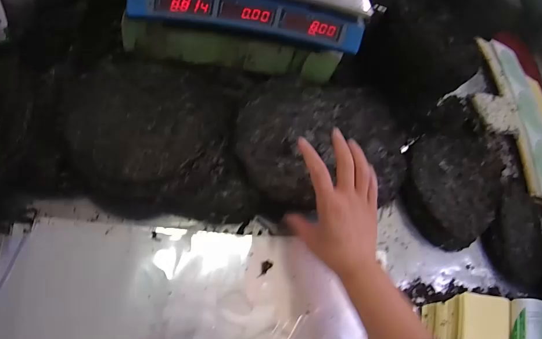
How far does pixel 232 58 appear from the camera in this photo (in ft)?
1.913

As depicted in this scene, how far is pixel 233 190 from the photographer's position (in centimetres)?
45.2

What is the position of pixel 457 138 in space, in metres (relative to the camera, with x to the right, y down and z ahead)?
(0.388, -0.078, 0.669)

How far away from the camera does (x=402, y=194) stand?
0.562m

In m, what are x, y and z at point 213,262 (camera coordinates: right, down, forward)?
(-0.070, 0.116, 0.432)

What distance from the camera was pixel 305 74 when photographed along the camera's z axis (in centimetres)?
60.3

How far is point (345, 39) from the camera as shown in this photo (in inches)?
19.97

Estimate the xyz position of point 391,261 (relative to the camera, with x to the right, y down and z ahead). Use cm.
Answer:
(19.3, 13.4, 52.7)

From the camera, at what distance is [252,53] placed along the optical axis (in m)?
0.570

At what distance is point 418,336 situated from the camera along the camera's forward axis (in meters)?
0.314

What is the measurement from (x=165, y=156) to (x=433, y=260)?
456 millimetres

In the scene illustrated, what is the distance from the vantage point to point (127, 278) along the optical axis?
15.15 inches

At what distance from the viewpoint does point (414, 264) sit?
53.7cm
